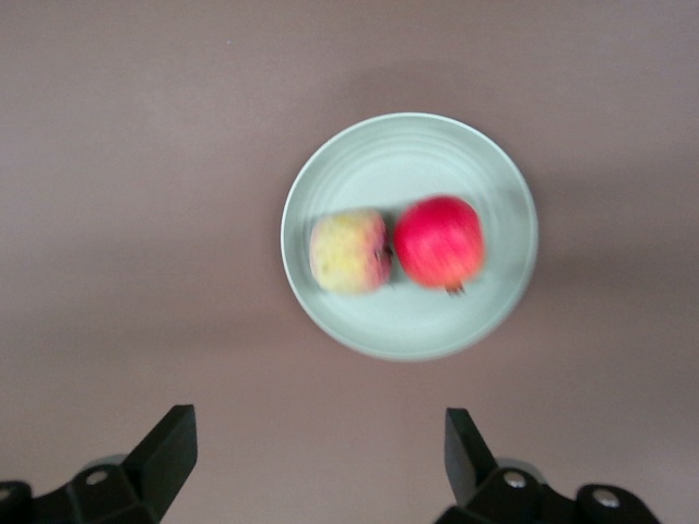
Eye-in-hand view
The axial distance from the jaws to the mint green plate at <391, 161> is 228 mm.
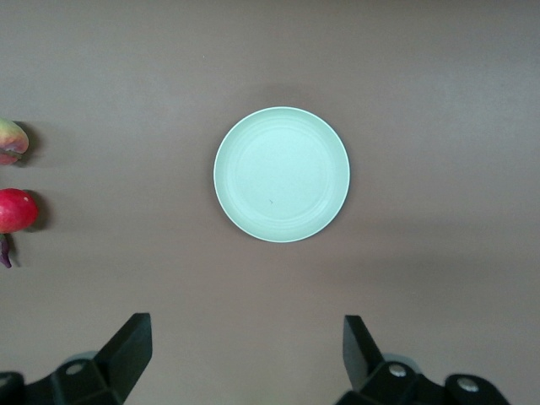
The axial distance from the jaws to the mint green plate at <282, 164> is 407 mm.
